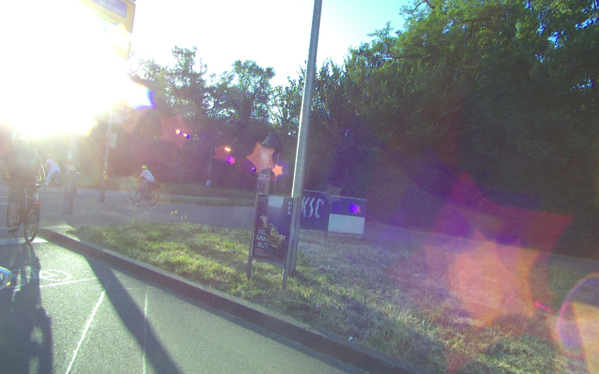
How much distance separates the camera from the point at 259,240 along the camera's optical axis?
7.33m

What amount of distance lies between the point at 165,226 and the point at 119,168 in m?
43.4

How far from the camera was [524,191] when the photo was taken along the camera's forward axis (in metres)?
12.9

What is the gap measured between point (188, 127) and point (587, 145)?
44292 millimetres

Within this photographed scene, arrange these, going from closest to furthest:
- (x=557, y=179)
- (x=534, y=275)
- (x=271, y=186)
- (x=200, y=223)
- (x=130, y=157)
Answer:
(x=534, y=275), (x=200, y=223), (x=557, y=179), (x=271, y=186), (x=130, y=157)

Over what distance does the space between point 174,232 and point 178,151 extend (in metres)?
36.9

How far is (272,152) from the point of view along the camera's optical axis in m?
22.7

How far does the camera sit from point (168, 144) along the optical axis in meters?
40.5

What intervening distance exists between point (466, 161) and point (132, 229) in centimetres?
1309

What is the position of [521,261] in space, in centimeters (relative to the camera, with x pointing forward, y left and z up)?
(891, -637, -186)

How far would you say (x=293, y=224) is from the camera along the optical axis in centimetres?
389

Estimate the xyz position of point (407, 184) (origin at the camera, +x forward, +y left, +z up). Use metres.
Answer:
(15.14, -5.24, 0.52)

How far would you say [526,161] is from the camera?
13.3 m

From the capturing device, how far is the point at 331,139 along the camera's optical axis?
1684 cm

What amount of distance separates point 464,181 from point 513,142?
2.40m

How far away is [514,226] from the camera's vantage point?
13.1 m

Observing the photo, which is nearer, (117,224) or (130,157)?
(117,224)

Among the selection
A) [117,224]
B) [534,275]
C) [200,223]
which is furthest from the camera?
[200,223]

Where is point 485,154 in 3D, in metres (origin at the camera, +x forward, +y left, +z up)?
(12.77, -7.65, 1.64)

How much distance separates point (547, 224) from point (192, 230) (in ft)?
43.9

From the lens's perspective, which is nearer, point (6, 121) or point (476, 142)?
point (476, 142)

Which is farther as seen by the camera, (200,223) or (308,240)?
(200,223)

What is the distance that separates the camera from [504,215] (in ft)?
43.7
